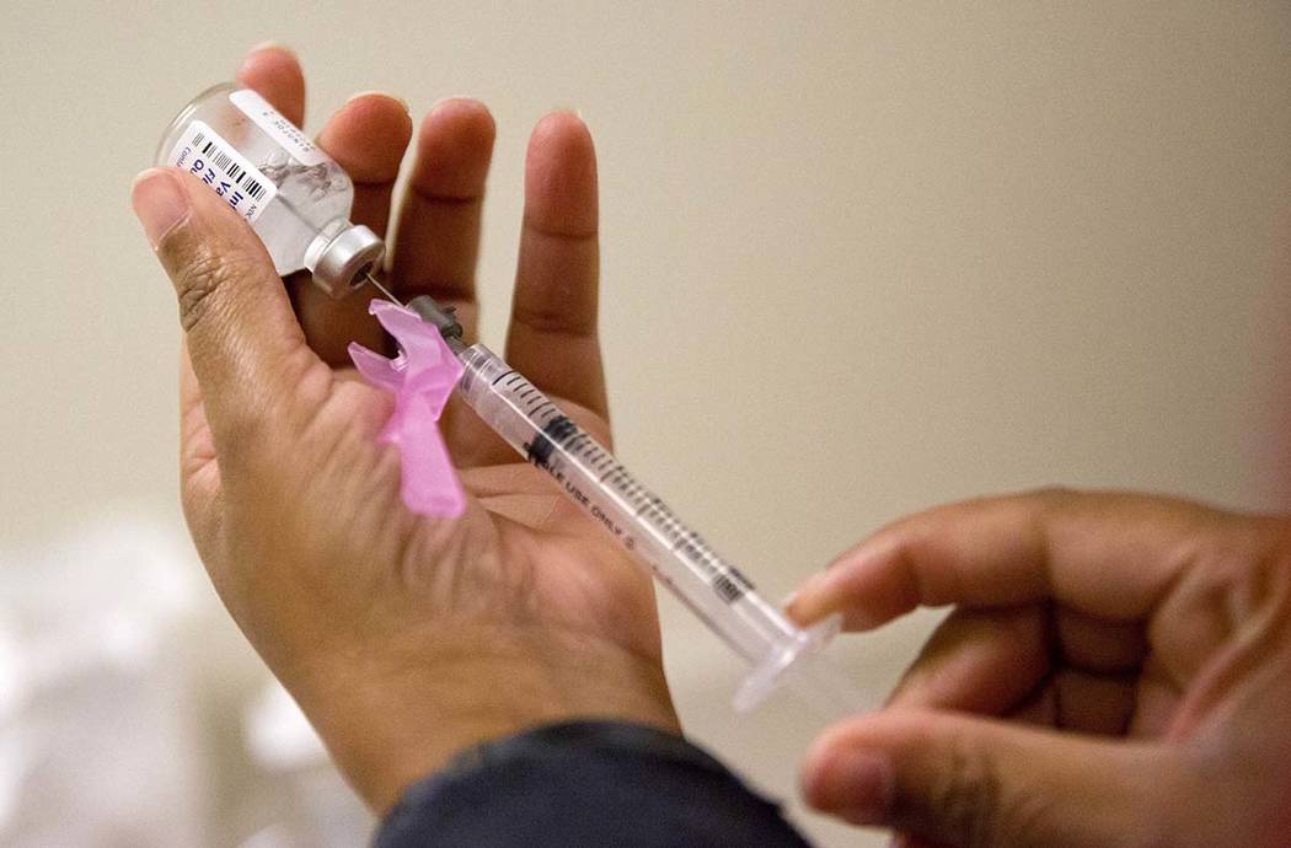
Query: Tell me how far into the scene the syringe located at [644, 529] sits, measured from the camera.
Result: approximately 31.1 cm
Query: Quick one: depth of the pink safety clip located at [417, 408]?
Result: approximately 32.2 cm
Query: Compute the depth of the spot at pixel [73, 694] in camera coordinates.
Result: approximately 42.6 cm
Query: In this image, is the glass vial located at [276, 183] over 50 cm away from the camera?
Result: nope
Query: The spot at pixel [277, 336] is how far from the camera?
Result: approximately 32.0 cm
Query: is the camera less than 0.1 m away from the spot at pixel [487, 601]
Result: nope
